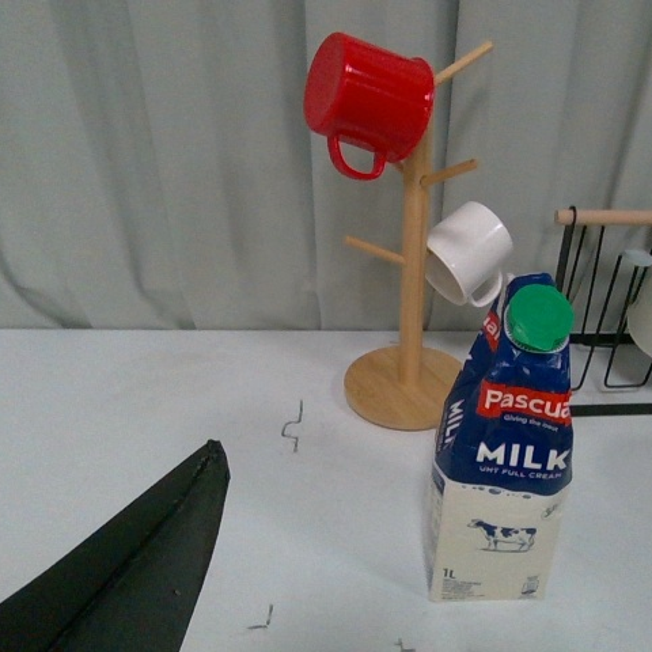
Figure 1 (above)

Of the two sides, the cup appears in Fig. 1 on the right.
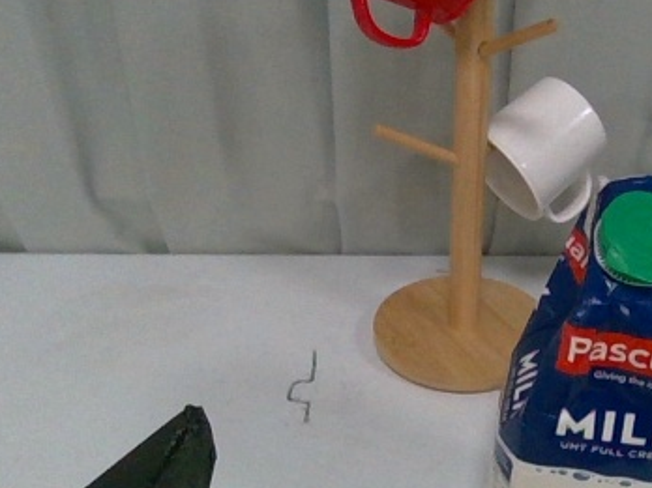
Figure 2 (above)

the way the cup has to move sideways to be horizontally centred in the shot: left.
